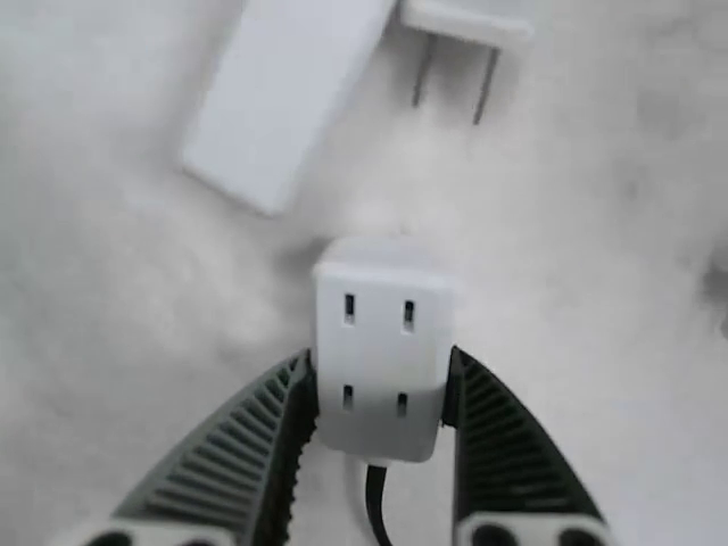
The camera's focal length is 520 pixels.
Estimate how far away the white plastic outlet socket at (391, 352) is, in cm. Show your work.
Real span ~ 2.8 cm
Opposite edges: (313, 352), (451, 352)
Span in pixels = 451 - 313 = 138 px
Depth = focal length * real span / span in pixels = 520 * 2.8 / 138 = 10.6 cm
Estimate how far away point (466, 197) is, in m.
0.104
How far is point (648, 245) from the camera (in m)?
0.109
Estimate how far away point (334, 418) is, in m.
0.113
